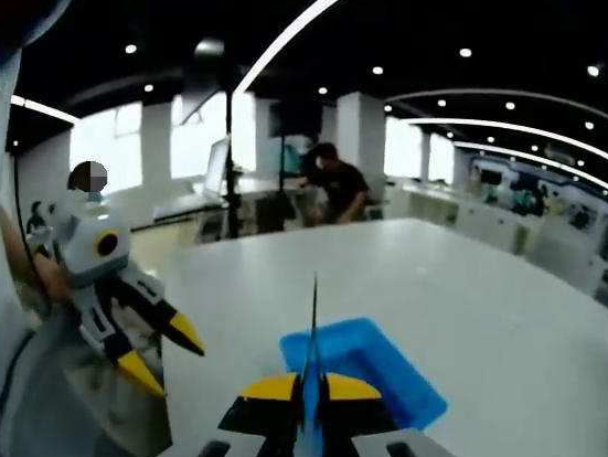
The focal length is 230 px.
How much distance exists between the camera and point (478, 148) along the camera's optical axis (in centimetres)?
455.9

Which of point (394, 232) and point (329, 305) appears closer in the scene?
point (329, 305)

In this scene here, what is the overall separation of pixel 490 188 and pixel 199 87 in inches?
214.53

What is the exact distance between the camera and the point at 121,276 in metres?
0.189

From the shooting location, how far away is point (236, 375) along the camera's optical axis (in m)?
0.246

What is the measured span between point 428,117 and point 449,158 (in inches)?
70.04

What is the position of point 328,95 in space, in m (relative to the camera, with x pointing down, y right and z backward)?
(-2.594, 0.446, -3.978)

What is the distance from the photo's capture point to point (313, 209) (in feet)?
7.705

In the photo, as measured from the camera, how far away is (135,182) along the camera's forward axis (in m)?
3.270

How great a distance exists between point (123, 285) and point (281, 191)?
5.926ft

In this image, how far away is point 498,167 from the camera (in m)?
4.144

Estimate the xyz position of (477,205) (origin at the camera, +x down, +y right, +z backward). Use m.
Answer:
(-0.324, 1.918, -2.079)

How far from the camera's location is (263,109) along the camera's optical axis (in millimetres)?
3849

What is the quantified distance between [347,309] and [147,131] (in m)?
4.355

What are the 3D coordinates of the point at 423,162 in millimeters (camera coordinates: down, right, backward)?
(-1699, 2888, -5062)

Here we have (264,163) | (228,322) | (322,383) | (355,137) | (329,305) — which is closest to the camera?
(322,383)

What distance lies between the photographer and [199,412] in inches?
7.22

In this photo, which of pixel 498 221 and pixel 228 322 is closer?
pixel 228 322

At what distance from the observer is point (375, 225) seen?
3.150ft

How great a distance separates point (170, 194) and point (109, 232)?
4.130 metres

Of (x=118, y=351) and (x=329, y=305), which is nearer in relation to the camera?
(x=118, y=351)

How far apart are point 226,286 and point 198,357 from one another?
203 millimetres

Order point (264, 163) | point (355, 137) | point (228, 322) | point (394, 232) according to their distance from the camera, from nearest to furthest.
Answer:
1. point (228, 322)
2. point (394, 232)
3. point (355, 137)
4. point (264, 163)
